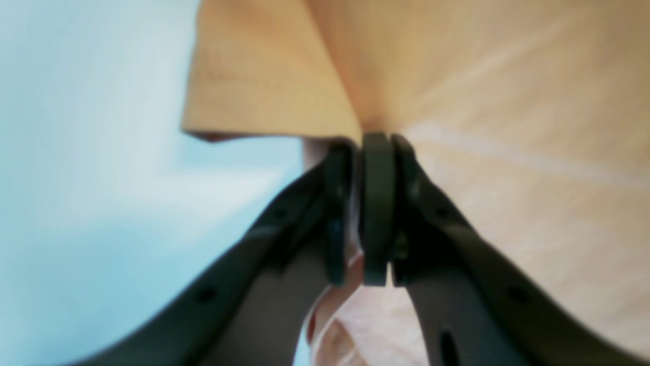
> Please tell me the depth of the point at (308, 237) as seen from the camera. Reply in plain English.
Along the camera's viewing axis, the point at (308, 237) is 9.0 cm out.
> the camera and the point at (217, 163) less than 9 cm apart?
No
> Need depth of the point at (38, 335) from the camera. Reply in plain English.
The point at (38, 335) lies at roughly 18.3 cm from the camera.
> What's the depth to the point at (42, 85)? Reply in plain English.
Looking through the camera, the point at (42, 85) is about 14.8 cm away.
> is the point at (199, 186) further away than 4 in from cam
Yes
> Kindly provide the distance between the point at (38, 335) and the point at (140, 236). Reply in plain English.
The segment joining the point at (38, 335) and the point at (140, 236) has a length of 8.4 cm.
